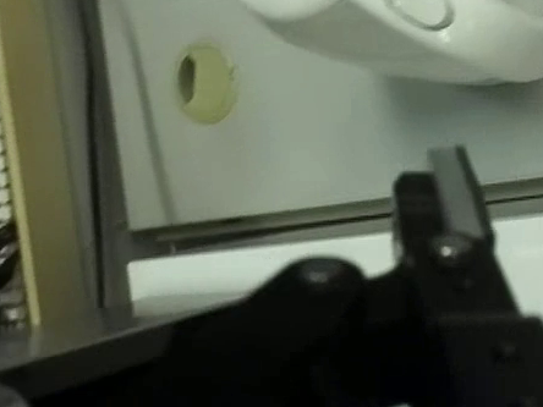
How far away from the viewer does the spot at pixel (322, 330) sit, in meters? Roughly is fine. 0.11 meters or so.
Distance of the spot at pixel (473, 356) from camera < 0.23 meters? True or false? True
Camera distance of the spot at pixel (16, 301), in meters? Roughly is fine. It's roughly 0.79 meters from the lens.
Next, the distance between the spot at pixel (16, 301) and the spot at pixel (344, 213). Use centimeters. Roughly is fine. Looks like 29 centimeters.
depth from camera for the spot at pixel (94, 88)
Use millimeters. About 918 millimeters from the camera.
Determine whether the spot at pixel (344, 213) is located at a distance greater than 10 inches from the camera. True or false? True
